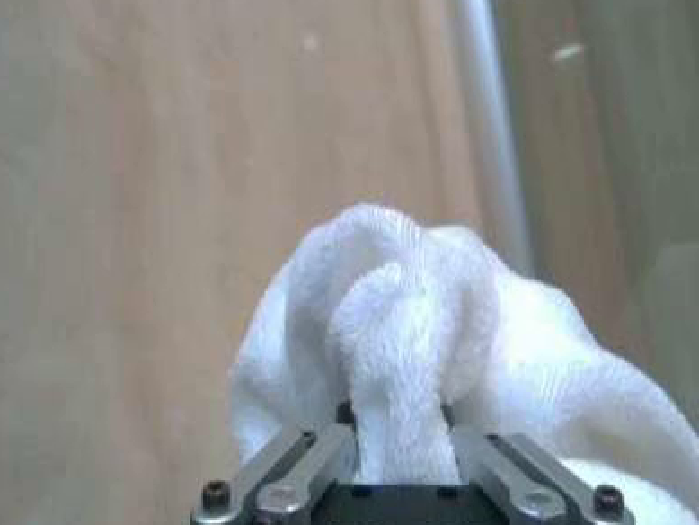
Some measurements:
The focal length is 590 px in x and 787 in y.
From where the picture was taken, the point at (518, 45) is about 61.6 centimetres away.
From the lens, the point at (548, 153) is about 59.2 centimetres away.
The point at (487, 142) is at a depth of 61.6 centimetres.
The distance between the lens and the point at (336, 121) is 45.6 centimetres.
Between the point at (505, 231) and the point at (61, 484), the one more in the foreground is the point at (61, 484).
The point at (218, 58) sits 37.1 centimetres from the camera.
